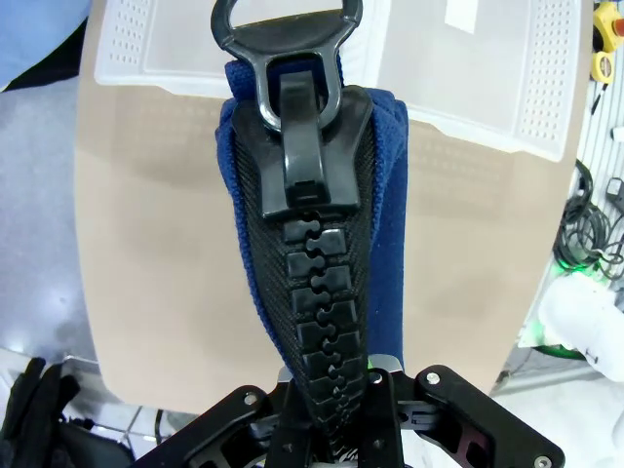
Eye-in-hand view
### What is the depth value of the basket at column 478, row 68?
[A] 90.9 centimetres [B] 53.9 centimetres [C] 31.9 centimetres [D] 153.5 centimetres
C

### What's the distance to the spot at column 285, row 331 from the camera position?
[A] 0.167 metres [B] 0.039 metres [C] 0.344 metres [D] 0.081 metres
D

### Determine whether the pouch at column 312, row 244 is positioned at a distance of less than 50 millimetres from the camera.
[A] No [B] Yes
A

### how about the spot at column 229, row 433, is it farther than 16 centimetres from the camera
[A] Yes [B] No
B

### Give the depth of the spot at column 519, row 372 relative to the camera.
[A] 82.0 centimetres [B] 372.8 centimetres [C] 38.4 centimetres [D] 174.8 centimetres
D

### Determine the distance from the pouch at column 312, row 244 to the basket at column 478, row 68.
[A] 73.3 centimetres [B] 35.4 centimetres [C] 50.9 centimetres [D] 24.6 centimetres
B

